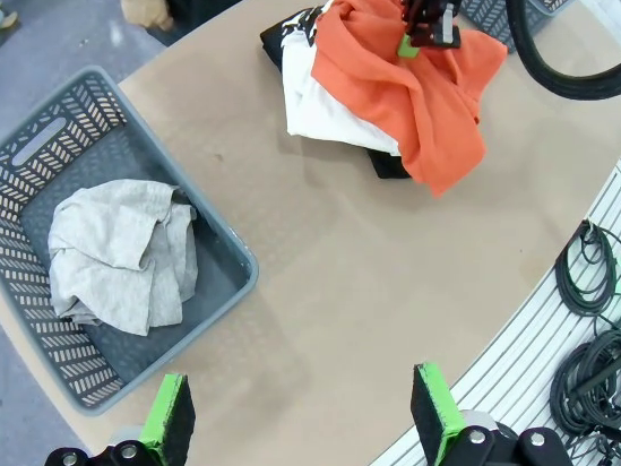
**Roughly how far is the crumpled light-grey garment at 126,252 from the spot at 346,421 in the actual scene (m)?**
0.315 m

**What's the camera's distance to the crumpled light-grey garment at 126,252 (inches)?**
15.2 in

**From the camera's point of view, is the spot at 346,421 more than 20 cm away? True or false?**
true

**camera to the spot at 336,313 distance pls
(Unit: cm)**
47.5 cm

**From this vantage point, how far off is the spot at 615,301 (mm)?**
673 mm

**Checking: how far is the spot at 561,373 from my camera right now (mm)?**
620 mm

